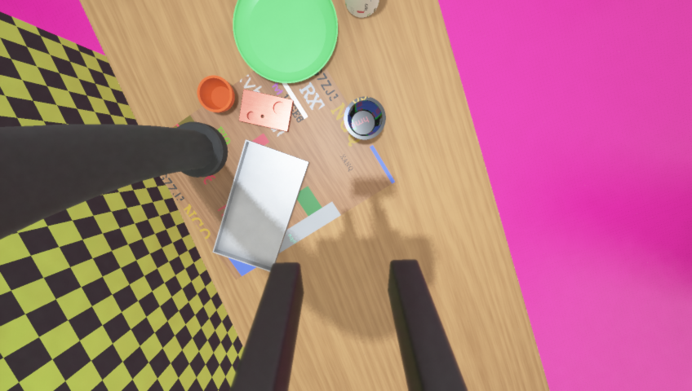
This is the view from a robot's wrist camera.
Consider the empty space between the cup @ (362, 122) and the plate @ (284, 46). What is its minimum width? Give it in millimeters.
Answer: 78
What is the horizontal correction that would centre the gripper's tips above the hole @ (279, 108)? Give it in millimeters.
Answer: 171
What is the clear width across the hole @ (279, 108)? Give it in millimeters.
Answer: 21
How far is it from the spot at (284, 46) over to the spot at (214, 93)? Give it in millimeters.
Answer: 138
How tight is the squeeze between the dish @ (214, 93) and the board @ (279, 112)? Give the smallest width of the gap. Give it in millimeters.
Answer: 11
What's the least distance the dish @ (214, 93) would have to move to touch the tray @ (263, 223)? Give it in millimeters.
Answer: 53
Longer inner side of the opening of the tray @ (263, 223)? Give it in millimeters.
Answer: 201
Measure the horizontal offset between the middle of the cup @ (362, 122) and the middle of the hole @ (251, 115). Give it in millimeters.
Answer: 183
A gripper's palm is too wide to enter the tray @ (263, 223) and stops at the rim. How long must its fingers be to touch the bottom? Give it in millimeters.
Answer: 12
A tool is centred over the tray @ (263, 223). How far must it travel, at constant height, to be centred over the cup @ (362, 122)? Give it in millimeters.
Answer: 226
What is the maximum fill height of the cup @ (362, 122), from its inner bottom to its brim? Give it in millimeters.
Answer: 48
